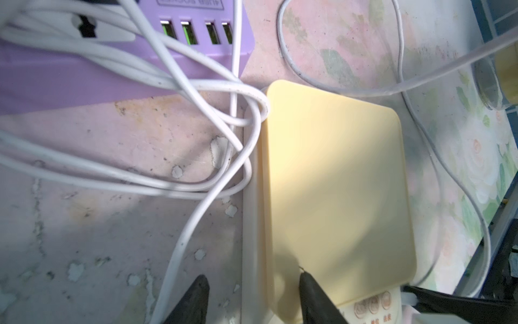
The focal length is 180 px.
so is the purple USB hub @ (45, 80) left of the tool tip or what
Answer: Yep.
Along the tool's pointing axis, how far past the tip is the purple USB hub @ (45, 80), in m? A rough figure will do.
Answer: 0.02
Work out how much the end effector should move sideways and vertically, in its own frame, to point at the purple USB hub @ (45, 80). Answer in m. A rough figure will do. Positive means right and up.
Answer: (-0.08, 0.09)
